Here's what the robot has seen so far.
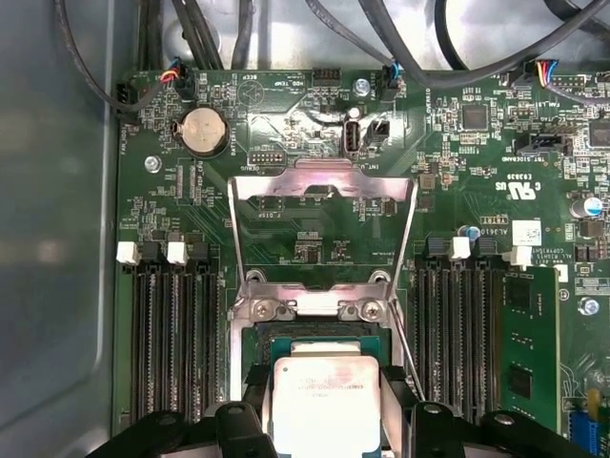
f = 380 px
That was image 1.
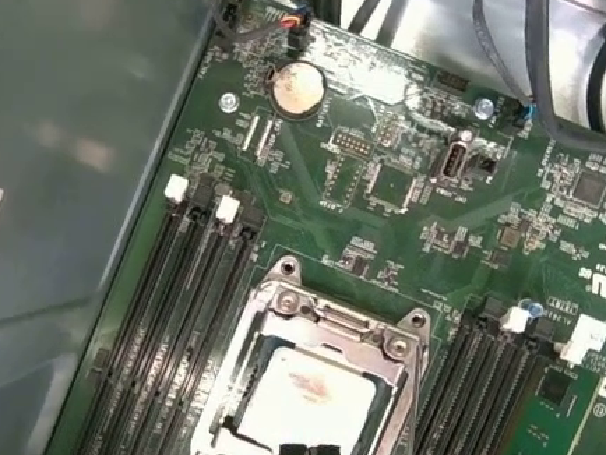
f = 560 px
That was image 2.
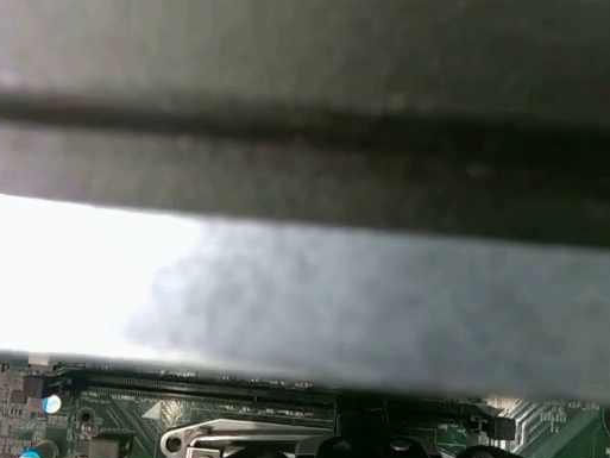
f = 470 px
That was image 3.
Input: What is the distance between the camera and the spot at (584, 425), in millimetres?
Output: Around 158 mm.
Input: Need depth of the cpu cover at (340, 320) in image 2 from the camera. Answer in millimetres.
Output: Around 215 mm.
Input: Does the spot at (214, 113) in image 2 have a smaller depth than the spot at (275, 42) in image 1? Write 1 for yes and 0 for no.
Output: 0
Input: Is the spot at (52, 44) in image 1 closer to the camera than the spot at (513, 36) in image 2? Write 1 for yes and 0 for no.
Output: 1
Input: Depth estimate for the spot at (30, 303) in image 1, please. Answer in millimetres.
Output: Around 120 mm.
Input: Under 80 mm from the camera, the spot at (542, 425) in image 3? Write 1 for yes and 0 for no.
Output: 0
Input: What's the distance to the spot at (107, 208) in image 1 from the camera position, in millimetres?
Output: Around 165 mm.
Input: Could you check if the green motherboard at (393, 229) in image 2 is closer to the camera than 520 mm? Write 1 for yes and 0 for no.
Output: 1
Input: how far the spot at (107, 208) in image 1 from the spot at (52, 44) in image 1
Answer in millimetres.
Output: Around 65 mm.
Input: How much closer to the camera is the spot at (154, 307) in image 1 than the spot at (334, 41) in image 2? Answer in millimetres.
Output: 60 mm.
